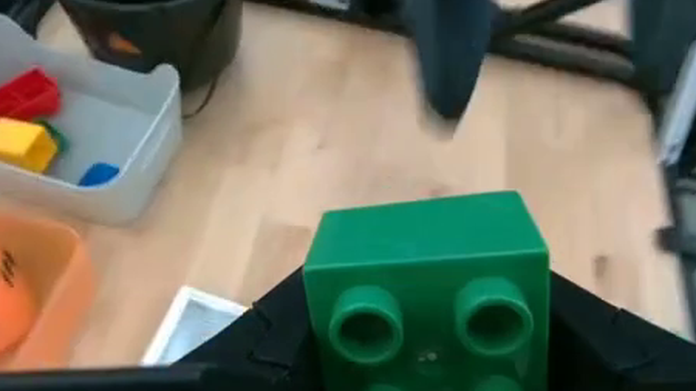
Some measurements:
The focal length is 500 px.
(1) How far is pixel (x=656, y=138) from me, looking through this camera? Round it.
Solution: 58 centimetres
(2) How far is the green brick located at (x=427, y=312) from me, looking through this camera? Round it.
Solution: 7 centimetres
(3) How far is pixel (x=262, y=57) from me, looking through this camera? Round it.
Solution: 57 centimetres
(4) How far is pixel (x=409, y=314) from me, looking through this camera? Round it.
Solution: 7 centimetres
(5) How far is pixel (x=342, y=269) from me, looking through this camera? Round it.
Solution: 7 centimetres
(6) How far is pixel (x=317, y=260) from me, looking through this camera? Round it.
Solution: 7 centimetres
